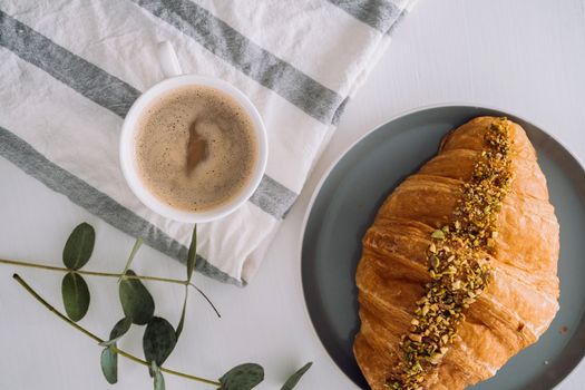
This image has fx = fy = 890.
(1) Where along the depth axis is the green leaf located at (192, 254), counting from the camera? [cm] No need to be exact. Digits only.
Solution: 54
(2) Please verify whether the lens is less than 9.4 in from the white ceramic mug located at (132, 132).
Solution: no
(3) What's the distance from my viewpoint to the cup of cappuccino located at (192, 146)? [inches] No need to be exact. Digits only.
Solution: 22
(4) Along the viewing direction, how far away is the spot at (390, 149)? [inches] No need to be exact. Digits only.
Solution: 23
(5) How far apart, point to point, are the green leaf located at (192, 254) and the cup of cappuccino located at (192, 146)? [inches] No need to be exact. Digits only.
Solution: 3
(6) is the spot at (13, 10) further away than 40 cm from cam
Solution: yes
